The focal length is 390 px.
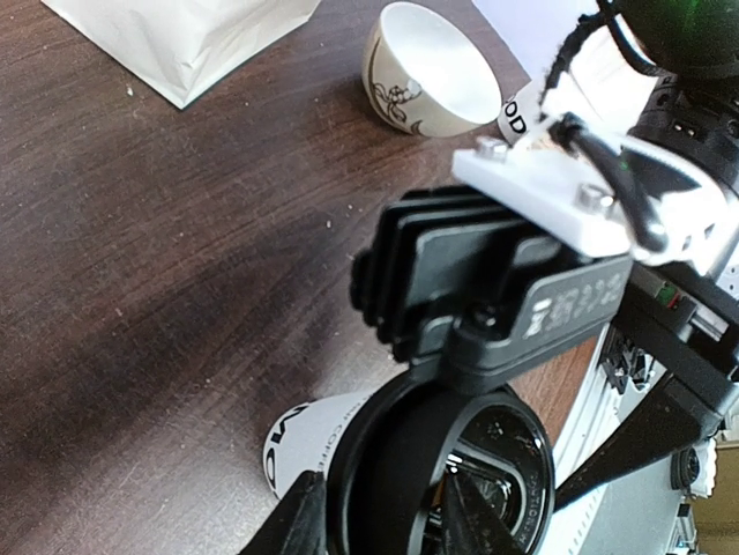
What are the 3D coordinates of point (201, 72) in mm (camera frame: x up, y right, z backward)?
(126, -104, -186)

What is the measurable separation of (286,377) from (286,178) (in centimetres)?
11.8

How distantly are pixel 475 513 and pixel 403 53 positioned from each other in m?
0.321

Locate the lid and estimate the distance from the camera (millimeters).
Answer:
(393,474), 91 millimeters

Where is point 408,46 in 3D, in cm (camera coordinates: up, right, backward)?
(19.9, 2.3, -27.8)

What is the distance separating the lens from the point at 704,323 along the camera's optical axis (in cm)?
8.3

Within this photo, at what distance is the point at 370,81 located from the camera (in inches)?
9.74

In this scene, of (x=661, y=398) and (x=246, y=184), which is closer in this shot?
(x=661, y=398)

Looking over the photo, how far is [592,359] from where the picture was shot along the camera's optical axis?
39.2 cm

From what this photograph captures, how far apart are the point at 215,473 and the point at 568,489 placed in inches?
6.21

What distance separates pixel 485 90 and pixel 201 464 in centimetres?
32.6

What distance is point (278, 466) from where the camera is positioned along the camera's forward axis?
0.160 meters

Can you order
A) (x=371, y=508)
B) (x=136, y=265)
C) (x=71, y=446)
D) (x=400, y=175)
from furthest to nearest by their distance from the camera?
1. (x=400, y=175)
2. (x=136, y=265)
3. (x=71, y=446)
4. (x=371, y=508)

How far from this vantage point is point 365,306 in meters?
0.068

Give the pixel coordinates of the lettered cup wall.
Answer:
(303, 437)

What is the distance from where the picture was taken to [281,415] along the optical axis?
0.192 m

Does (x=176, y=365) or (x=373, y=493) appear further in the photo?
(x=176, y=365)

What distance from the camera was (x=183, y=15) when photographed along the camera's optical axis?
0.453 ft

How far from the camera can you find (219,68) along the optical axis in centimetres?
20.5

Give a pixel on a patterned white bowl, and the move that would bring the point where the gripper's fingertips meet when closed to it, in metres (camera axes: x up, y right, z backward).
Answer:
(427,69), offset (0.241, 0.040, -0.204)
